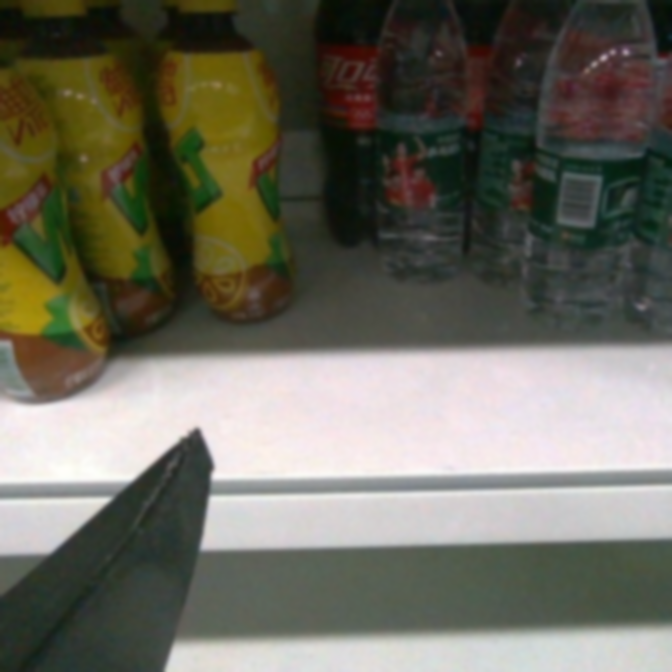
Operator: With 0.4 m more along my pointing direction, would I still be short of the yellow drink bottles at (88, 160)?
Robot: nope
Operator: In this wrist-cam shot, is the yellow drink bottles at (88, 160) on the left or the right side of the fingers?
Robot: left
